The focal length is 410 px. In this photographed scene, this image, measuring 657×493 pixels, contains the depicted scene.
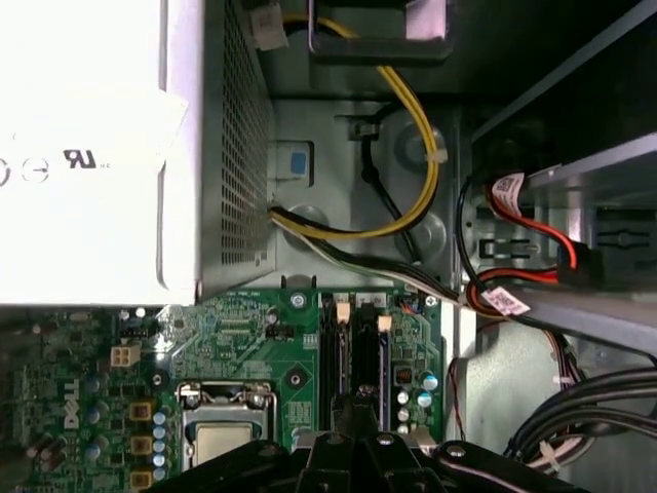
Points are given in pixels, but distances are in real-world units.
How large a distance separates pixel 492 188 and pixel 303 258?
107 mm

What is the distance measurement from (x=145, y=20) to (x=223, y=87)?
24mm

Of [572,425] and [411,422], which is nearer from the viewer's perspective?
[572,425]

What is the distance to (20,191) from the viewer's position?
3.15 inches

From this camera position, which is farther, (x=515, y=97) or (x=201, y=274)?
(x=515, y=97)

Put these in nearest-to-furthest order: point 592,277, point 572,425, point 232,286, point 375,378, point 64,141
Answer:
point 64,141 → point 232,286 → point 592,277 → point 572,425 → point 375,378

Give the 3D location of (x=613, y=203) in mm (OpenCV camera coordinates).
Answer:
(154, -26, 216)

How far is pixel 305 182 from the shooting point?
23.5cm

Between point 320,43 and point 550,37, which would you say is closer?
point 320,43

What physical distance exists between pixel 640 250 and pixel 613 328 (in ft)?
0.532

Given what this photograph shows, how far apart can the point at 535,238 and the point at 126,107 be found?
221 millimetres

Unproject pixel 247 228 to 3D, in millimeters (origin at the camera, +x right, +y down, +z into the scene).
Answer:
(-27, -8, 140)

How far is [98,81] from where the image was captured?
0.080m

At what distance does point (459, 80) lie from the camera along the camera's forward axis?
0.202m

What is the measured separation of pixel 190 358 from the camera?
222mm

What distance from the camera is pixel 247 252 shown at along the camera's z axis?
14.0cm

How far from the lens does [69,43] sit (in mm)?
80

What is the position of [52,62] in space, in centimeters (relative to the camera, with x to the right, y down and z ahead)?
(-5.4, -3.8, 8.0)

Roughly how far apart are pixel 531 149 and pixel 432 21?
0.101 m

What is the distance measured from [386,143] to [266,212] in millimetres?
89

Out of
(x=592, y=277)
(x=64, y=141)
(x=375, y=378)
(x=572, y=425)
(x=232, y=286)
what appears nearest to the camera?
(x=64, y=141)

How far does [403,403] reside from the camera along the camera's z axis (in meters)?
0.213

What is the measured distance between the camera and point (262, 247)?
0.578 feet
